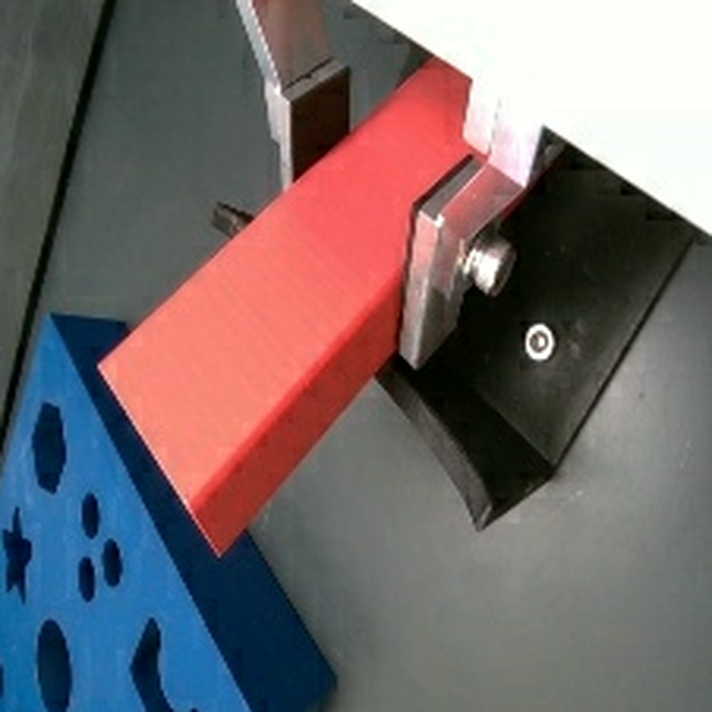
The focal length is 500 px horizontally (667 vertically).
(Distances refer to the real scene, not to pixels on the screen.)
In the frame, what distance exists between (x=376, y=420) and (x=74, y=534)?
0.181m

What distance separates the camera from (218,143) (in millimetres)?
284

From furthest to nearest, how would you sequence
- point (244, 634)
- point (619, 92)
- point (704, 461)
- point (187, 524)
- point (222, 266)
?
point (187, 524), point (244, 634), point (704, 461), point (222, 266), point (619, 92)

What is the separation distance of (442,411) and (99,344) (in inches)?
9.41

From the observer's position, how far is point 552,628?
18.0cm

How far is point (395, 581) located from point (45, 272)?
13.81 inches

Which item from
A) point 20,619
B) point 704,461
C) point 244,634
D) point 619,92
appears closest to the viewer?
point 619,92

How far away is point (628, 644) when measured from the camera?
0.167 metres

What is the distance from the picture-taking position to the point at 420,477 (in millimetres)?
210

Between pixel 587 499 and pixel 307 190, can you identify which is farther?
pixel 587 499

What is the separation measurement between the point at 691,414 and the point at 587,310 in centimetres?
4.0

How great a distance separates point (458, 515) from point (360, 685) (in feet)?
0.258

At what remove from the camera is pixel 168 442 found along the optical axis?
10.3cm

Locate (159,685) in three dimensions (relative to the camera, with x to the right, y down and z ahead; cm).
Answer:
(-9.9, 12.5, 23.9)

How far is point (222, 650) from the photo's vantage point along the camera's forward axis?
202 mm

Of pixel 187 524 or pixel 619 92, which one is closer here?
pixel 619 92

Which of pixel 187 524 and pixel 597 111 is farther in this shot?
pixel 187 524

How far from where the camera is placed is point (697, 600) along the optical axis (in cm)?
15.7

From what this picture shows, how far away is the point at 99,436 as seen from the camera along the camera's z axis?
25.5 cm

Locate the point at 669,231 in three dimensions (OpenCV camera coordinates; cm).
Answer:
(9.8, -2.9, 15.9)

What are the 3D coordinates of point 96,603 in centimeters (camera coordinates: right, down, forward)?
(-13.9, 9.9, 25.2)

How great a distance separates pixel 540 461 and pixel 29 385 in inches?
11.78

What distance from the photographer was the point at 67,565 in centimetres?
26.9
